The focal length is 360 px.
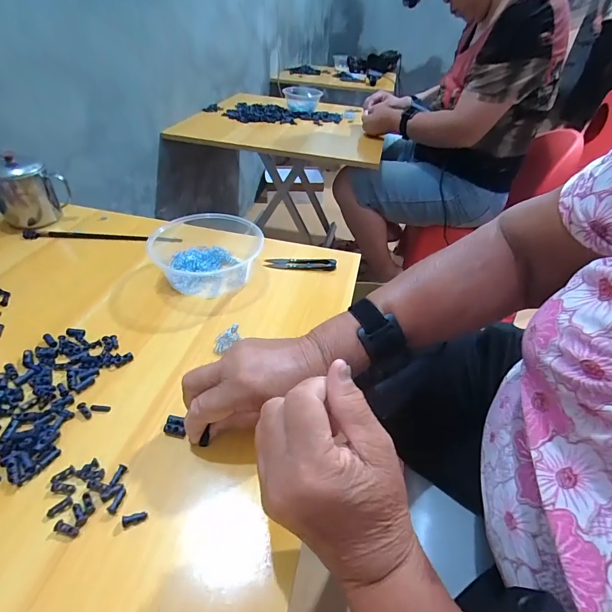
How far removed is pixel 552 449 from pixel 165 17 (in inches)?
52.48

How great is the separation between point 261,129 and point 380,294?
0.894 metres

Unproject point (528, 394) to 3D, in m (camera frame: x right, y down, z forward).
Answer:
(0.158, 0.063, 0.259)

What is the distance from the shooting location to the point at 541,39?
0.754 metres

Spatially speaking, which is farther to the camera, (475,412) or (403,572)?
(475,412)

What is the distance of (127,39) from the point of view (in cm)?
106.2

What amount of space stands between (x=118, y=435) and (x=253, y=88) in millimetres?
1655

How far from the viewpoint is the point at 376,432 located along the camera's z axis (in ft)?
0.716

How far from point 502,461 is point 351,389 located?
16.5cm

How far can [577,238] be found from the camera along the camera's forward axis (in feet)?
0.818

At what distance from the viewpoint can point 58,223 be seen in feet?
1.871

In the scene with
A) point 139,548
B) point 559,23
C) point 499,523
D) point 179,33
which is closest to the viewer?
point 139,548

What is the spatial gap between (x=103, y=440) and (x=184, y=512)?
99 millimetres

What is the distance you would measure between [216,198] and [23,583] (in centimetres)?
140.0

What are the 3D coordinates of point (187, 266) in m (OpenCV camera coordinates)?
(-0.160, -0.053, 0.481)

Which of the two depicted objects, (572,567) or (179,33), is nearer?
(572,567)

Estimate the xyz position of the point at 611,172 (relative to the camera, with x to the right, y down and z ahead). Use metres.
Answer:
(0.192, -0.084, 0.227)

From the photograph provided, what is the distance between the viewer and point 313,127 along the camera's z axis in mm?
1113

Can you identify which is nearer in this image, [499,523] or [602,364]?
[602,364]

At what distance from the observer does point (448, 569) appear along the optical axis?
367 millimetres

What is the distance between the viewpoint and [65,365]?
14.32 inches

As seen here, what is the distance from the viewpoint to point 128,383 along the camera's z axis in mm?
355

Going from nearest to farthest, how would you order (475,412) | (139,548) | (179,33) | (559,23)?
(139,548), (475,412), (559,23), (179,33)
